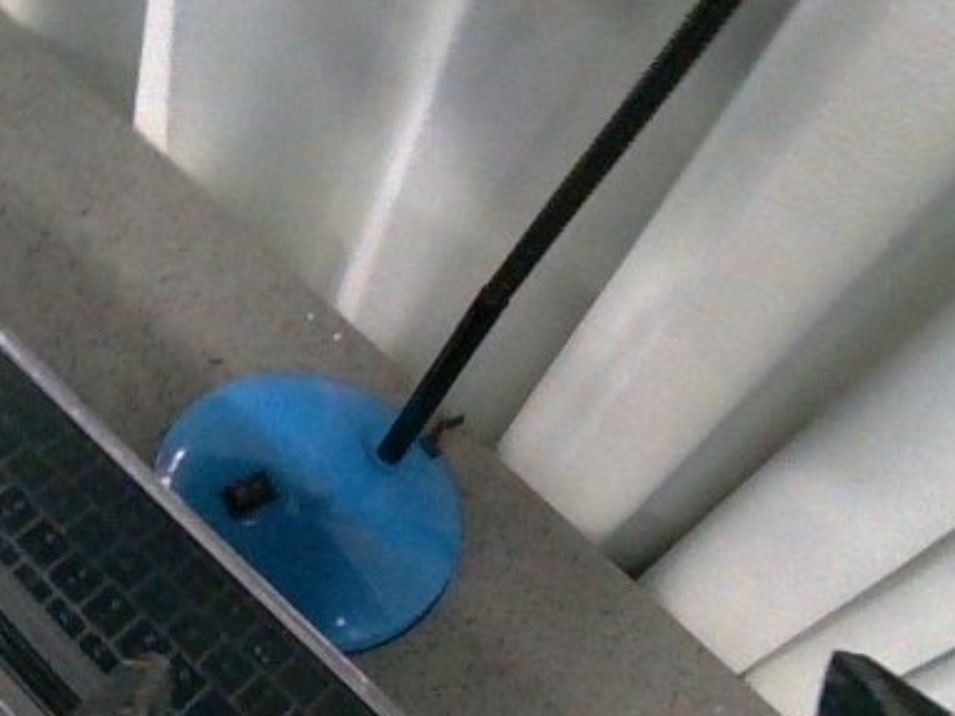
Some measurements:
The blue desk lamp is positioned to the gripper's left.
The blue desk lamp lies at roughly 42.0 cm from the camera.
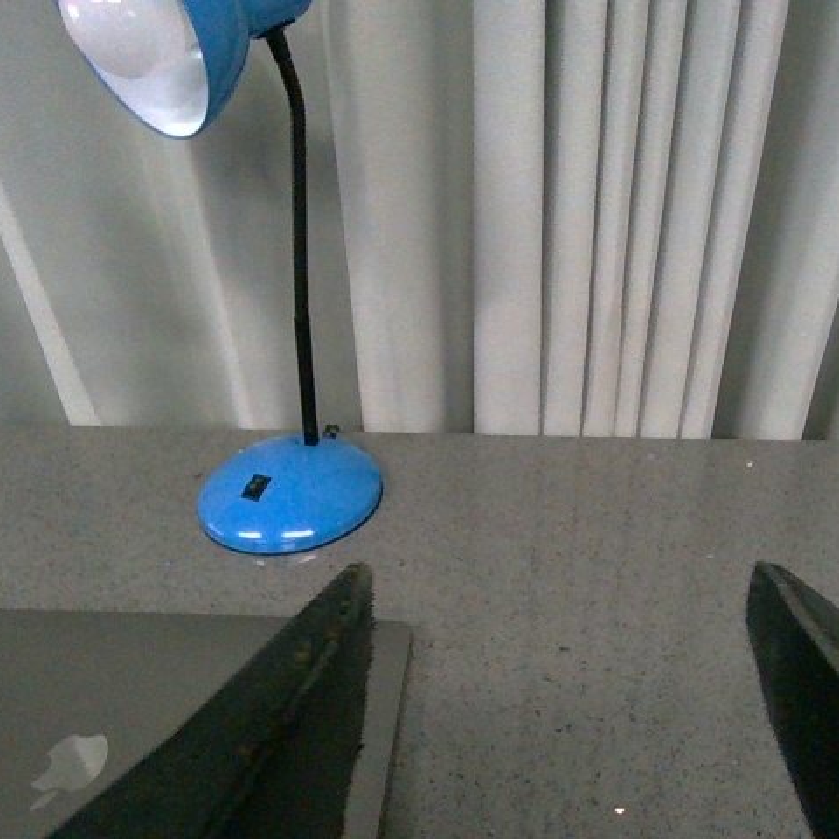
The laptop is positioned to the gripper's left.
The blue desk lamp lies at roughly 50.2 cm from the camera.
